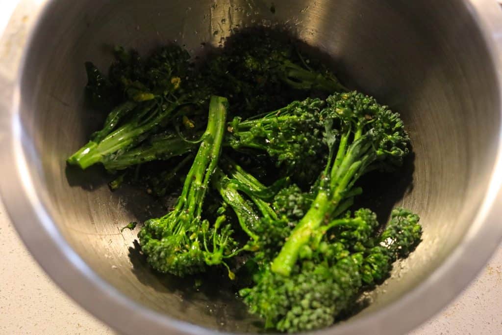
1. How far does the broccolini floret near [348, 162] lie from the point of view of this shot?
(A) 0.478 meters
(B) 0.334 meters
B
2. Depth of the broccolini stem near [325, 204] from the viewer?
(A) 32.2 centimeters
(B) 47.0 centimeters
A
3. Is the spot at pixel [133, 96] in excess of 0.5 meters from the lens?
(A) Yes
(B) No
B
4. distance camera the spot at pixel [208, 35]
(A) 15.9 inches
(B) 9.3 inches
A
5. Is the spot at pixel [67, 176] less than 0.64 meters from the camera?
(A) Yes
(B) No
A
